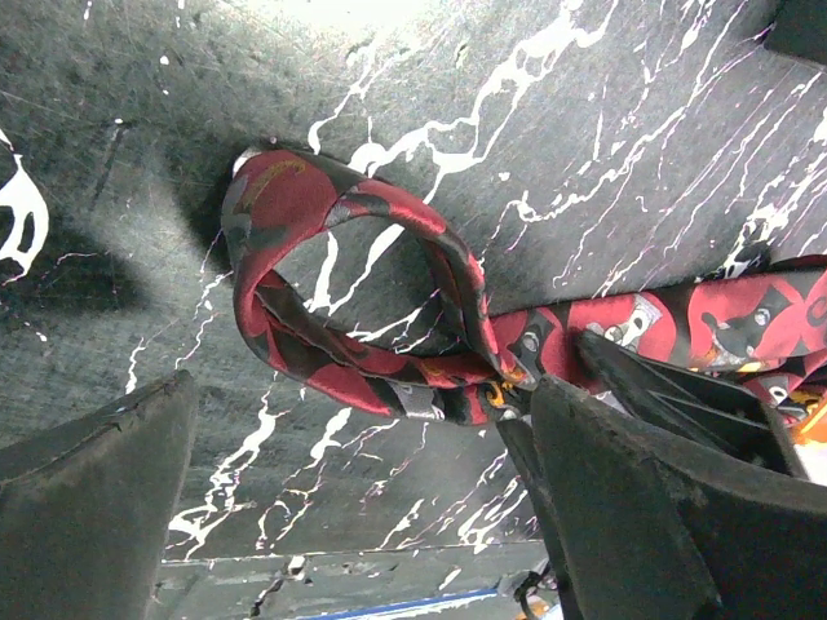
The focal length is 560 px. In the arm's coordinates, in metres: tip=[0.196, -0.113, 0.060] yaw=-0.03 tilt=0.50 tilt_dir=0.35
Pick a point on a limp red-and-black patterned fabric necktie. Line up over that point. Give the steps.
Limp red-and-black patterned fabric necktie: pixel (759, 326)
Going straight down, the gripper lands at: (300, 289)
Offset right in the picture ≈ 0.244 m
Offset up in the picture ≈ -0.084 m
Picture right, in the arm's axes = (cos(yaw), sin(yaw)) = (cos(-0.03), sin(-0.03)) = (1.000, -0.030)
Picture up, in the arm's axes = (-sin(yaw), cos(yaw)) = (0.030, 1.000)
Move = offset right * picture right + offset up * picture up = 0.244 * (1.000, -0.030) + (-0.084) * (0.030, 1.000) = (0.241, -0.091) m
Goal = tip + move = (0.196, -0.113) + (0.241, -0.091) = (0.437, -0.204) m
Distance to move = sqrt(0.241^2 + (-0.091)^2) = 0.258 m
Lined up before moving (within 0.02 m)? 0.258 >= 0.02, so no
